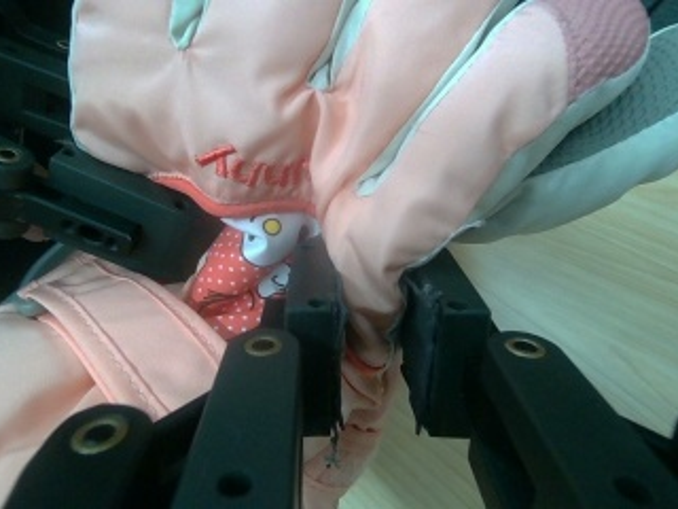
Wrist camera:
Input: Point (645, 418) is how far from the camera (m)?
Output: approx. 0.235 meters
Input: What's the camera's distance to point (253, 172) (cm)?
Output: approx. 9.1 centimeters
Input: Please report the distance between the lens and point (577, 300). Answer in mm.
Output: approx. 278 millimeters
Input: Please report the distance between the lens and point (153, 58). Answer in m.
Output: approx. 0.084 meters
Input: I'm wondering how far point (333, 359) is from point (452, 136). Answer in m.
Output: approx. 0.040 meters
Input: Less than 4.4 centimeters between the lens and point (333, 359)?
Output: nope
